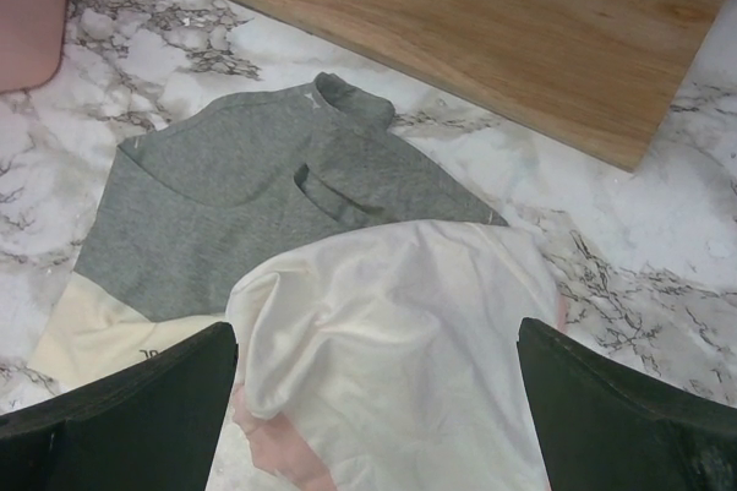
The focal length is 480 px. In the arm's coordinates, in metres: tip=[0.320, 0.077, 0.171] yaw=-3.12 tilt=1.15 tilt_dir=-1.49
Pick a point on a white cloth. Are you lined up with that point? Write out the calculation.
White cloth: pixel (376, 332)
Where the gripper would land if lowered vertically: (413, 363)
Error right in the picture ≈ -0.019 m
Error up in the picture ≈ 0.016 m
Picture right, in the arm's axes = (cos(yaw), sin(yaw)) = (cos(-3.12), sin(-3.12)) = (-1.000, -0.022)
Picture up, in the arm's axes = (-sin(yaw), cos(yaw)) = (0.022, -1.000)
Move = error right * picture right + error up * picture up = -0.019 * (-1.000, -0.022) + 0.016 * (0.022, -1.000) = (0.019, -0.016) m
Goal = tip + move = (0.320, 0.077) + (0.019, -0.016) = (0.339, 0.061) m
Length of the move = sqrt(0.019^2 + (-0.016)^2) = 0.025 m
Lined up (within 0.02 m)? 0.025 >= 0.02, so no
